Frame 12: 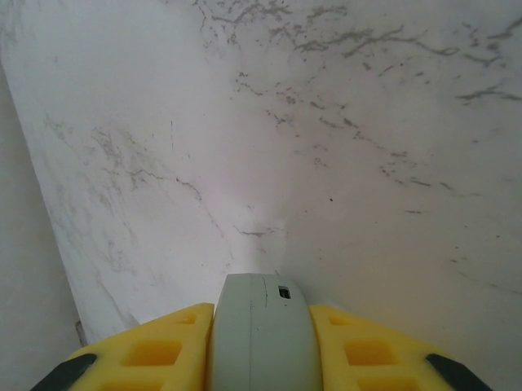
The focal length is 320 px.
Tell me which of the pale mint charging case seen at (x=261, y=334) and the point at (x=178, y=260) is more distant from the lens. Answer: point at (x=178, y=260)
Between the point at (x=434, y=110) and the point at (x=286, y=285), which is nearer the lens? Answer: point at (x=434, y=110)
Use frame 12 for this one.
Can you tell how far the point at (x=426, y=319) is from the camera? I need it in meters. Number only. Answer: 0.080
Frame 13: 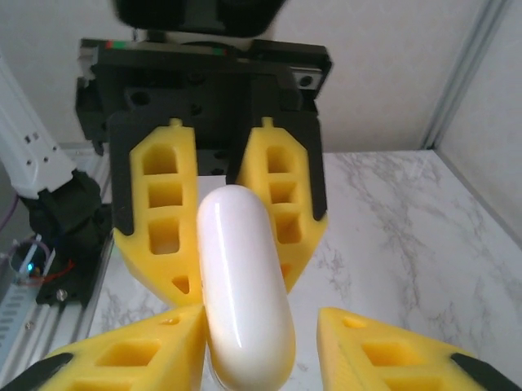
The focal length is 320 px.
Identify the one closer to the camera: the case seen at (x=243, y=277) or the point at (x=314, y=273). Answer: case seen at (x=243, y=277)
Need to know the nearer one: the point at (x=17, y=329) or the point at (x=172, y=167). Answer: point at (x=172, y=167)
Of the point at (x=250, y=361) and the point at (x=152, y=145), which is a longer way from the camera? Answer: point at (x=152, y=145)
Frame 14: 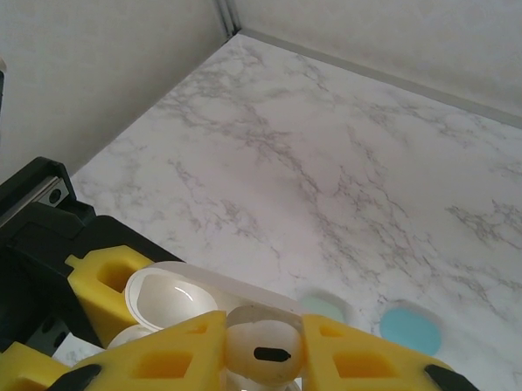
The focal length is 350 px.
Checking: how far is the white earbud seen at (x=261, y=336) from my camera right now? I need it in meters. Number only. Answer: 0.083
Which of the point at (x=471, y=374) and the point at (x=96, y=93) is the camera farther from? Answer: point at (x=96, y=93)
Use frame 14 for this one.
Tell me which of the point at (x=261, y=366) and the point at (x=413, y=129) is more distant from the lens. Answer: point at (x=413, y=129)
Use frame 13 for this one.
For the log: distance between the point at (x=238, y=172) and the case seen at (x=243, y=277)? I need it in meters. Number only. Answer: 0.057
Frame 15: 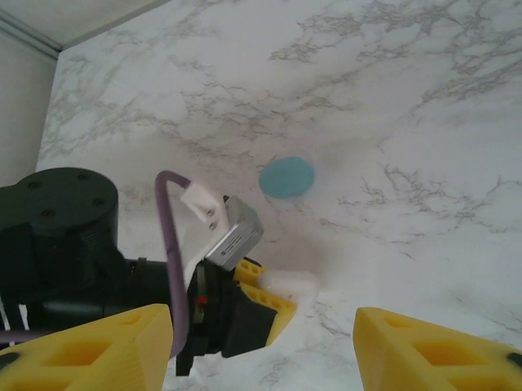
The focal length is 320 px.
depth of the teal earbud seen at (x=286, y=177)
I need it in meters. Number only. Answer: 0.353
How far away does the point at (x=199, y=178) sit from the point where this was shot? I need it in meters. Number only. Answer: 0.440
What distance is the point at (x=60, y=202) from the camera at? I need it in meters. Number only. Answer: 0.183
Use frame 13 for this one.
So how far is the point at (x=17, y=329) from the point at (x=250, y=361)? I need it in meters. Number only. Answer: 0.488
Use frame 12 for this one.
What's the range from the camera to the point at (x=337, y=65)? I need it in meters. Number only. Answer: 0.078
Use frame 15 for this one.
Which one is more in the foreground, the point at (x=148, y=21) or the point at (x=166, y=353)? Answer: point at (x=166, y=353)
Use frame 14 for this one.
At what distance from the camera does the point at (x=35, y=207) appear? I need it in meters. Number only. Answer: 0.120
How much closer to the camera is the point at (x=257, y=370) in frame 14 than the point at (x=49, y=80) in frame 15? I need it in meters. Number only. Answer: 0.680
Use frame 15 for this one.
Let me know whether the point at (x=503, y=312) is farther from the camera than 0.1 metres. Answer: Yep.
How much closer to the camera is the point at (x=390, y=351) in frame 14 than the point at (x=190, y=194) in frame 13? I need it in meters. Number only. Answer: 0.035
